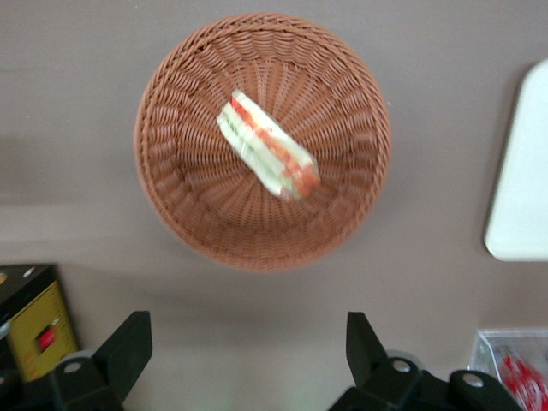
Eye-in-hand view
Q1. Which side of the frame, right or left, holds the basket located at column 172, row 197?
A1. Left

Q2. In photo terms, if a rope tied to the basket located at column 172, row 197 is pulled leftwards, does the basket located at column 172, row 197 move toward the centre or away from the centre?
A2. Away from the centre

